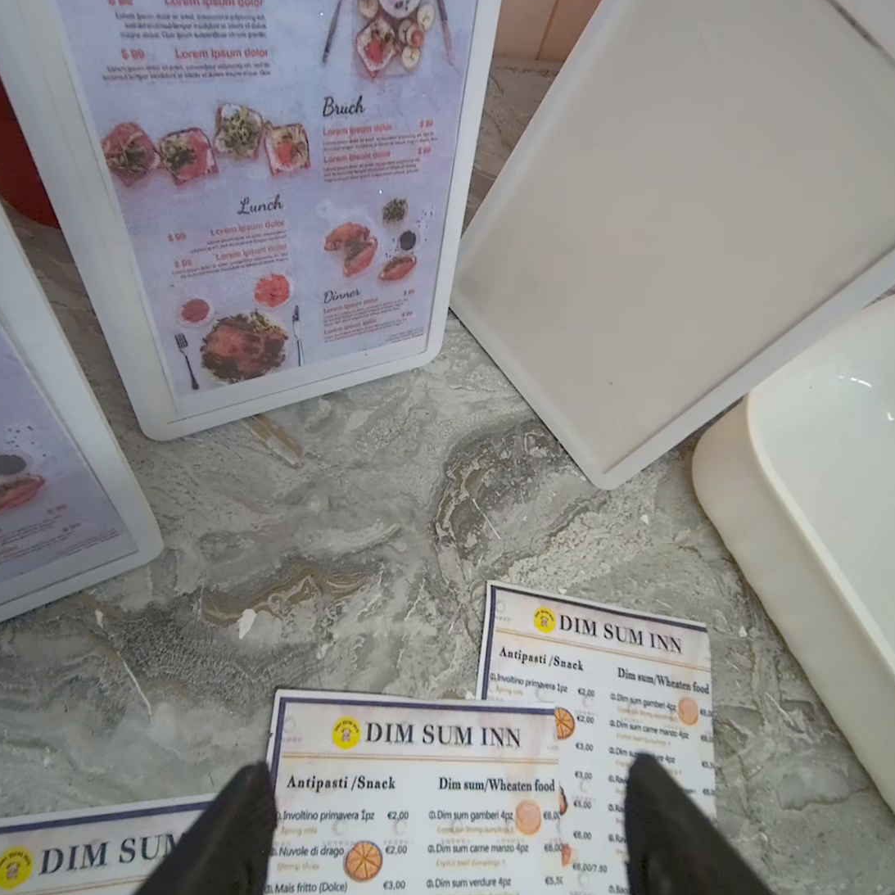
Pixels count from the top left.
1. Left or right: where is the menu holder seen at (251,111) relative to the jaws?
left
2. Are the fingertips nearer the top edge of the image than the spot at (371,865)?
yes
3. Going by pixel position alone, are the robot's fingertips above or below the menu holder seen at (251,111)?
below
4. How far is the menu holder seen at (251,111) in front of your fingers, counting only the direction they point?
160mm
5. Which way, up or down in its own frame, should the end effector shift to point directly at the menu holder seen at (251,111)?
up
